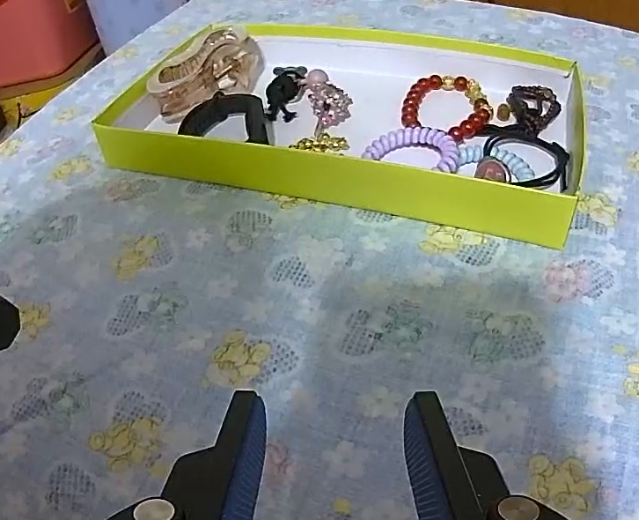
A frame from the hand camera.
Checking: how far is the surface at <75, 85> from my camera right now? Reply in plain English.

About 42.8 cm from the camera.

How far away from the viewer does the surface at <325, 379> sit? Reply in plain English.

The camera is 20.9 cm from the surface at <325, 379>.

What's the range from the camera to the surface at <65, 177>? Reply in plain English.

32.7 cm.

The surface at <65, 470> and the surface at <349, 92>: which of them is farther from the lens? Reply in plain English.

The surface at <349, 92> is farther.

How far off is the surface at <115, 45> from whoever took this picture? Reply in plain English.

Around 85.4 cm.

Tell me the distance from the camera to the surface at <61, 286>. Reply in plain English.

Estimated at 25.8 cm.

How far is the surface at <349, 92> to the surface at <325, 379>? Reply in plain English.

It's about 21.8 cm.

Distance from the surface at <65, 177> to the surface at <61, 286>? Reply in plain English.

Around 10.2 cm.

